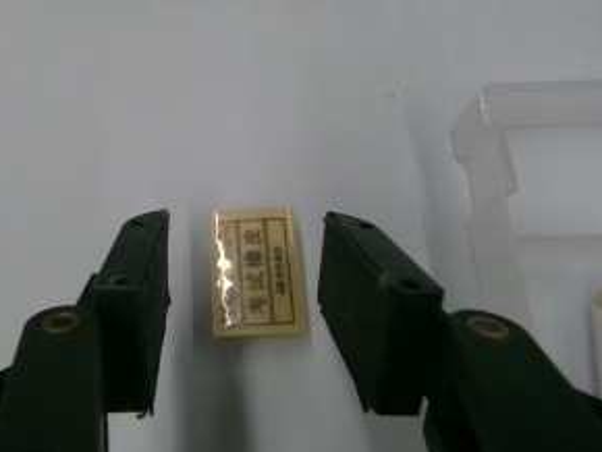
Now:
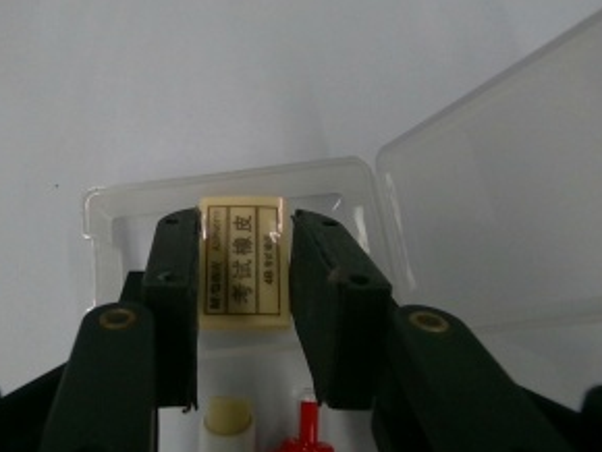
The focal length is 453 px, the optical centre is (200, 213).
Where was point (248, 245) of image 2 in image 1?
moved
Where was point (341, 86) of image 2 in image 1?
out of view
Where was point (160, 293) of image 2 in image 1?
on the gripper
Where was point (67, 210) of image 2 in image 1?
[404, 120]
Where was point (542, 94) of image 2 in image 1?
out of view
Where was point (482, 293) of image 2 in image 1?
out of view
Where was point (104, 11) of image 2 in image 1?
out of view
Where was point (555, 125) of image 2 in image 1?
out of view
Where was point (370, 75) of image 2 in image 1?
out of view
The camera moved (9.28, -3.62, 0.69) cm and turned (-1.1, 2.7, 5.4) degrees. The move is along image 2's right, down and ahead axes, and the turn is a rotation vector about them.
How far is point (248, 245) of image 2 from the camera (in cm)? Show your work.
Same point in image 1: it moved, so can't triangulate
Estimated depth ≈ 9.1 cm
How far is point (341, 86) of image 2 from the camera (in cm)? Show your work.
Same point in image 1: out of view, so can't triangulate
Estimated depth ≈ 14.0 cm
